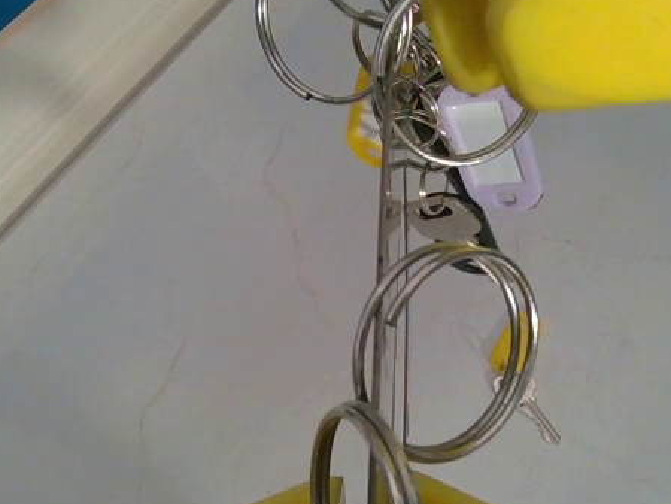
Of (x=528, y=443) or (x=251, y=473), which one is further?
(x=251, y=473)

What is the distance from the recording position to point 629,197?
1.355 ft

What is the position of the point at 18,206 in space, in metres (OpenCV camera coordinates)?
(-0.347, -0.049, 0.651)

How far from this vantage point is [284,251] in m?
0.484

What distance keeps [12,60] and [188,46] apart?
0.197 metres

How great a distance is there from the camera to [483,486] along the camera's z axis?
0.329 m

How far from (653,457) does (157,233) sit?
0.432m

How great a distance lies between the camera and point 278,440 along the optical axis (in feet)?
1.266

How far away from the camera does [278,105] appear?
0.601 meters

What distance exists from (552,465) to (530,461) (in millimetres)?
12

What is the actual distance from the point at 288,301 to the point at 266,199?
0.116m

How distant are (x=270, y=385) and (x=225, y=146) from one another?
27.2 cm

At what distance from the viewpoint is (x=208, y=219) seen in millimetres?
533

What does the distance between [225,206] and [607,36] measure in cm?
49.4

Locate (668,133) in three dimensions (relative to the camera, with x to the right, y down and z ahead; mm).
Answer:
(248, -88, 434)

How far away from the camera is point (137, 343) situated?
18.68 inches

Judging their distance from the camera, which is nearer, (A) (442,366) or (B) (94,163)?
(A) (442,366)

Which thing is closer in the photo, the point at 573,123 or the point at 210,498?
the point at 210,498

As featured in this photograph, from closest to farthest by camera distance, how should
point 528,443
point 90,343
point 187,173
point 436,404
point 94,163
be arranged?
point 528,443, point 436,404, point 90,343, point 187,173, point 94,163

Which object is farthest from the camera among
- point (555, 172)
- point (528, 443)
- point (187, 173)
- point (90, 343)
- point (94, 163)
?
point (94, 163)

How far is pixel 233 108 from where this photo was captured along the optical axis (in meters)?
0.621

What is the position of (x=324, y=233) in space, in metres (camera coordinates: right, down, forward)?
(-0.009, -0.015, 0.482)

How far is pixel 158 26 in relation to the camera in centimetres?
72.9
